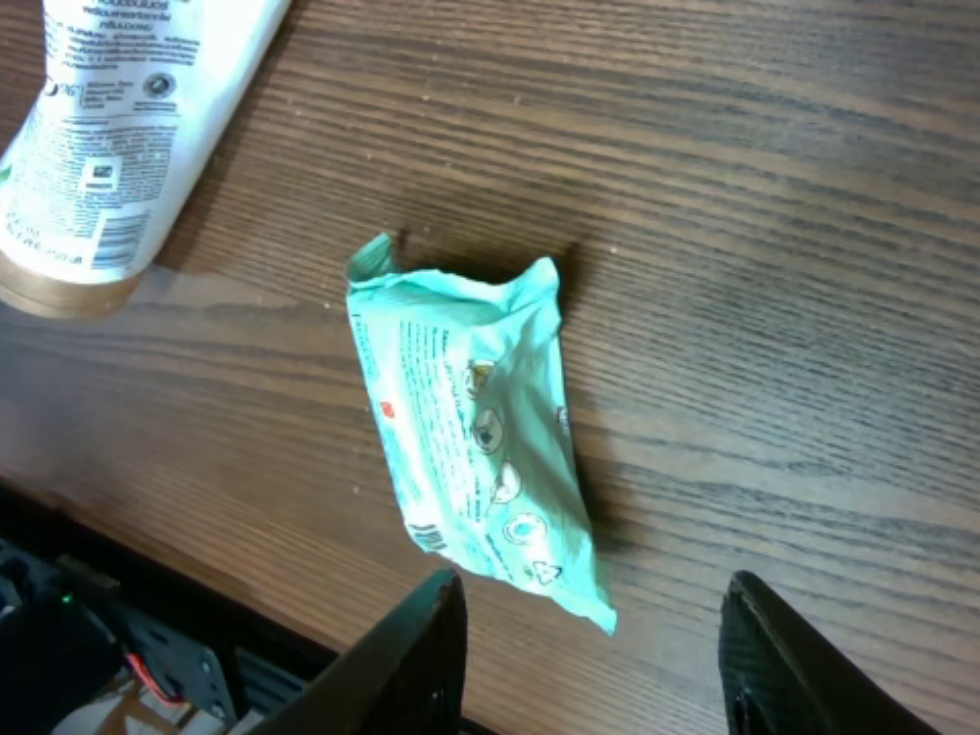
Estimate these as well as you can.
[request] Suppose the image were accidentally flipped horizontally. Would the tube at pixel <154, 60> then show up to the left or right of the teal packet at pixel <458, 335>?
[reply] right
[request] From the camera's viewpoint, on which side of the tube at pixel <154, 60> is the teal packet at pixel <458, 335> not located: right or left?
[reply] left
